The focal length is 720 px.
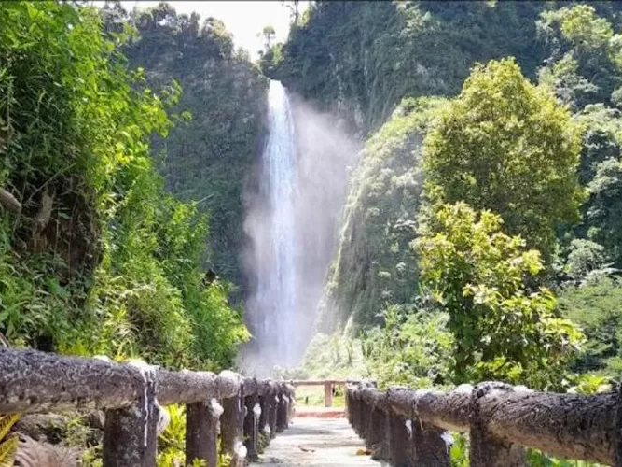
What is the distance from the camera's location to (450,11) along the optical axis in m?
42.8

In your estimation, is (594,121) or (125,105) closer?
(125,105)

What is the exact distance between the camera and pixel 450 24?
4097 centimetres

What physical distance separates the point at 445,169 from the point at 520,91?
2.76 m

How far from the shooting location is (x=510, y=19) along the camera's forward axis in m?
43.3

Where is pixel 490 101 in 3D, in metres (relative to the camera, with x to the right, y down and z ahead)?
(4.54, -3.35, 18.14)

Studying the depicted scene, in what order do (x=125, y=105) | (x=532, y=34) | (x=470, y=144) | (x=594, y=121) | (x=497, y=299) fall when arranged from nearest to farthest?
(x=125, y=105) → (x=497, y=299) → (x=470, y=144) → (x=594, y=121) → (x=532, y=34)

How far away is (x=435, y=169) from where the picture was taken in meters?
18.3

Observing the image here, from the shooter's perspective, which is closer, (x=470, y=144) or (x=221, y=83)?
(x=470, y=144)

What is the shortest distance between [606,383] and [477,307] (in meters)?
1.09

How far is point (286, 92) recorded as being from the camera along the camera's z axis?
48912 mm

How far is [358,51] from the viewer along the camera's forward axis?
47.3 m

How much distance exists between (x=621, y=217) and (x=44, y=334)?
2272 cm

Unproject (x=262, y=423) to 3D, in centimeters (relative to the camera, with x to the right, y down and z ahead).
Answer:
(-54, 211, 797)

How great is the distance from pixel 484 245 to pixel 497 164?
12155 mm

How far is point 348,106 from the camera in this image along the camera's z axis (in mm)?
46055

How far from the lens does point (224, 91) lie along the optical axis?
1915 inches

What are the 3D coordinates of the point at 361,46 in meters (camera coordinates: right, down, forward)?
(3.30, -12.23, 46.80)

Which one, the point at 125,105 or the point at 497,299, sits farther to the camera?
the point at 497,299

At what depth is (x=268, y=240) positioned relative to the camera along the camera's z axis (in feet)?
134

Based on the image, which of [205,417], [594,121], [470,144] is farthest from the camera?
[594,121]

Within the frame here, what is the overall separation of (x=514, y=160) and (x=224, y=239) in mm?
27822

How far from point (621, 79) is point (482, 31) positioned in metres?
10.3
